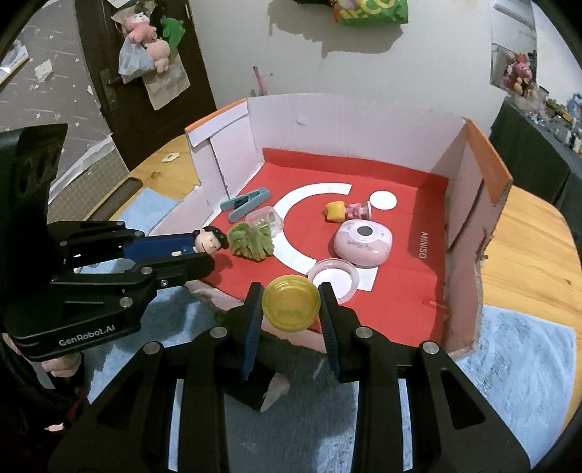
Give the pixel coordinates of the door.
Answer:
(109, 73)

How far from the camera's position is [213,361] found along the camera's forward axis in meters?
0.063

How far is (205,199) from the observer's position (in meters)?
0.259

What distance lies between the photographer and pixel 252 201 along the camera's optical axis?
10.23 inches

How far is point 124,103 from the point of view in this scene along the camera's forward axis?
2.772 feet

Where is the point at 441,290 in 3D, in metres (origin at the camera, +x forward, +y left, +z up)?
(0.159, -0.130, -0.048)

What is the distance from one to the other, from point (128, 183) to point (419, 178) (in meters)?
0.565

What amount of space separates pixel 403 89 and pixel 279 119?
1134mm

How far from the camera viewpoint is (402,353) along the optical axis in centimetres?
6.8

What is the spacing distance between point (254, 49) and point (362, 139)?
143.4 centimetres

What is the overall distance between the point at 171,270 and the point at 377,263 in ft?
0.510

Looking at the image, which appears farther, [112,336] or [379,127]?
[379,127]

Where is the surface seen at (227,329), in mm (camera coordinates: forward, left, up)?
(79, 24, -37)

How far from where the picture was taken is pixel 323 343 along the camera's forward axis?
116 millimetres

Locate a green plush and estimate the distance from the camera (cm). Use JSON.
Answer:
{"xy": [251, 244], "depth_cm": 19.8}

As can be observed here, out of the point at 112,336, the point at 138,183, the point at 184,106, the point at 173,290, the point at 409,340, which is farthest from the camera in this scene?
the point at 184,106

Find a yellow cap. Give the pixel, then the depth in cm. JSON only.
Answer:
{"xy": [291, 307], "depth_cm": 11.7}

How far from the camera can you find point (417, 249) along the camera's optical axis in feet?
0.638

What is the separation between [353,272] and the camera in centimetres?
18.5

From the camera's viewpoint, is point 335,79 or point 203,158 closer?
point 203,158
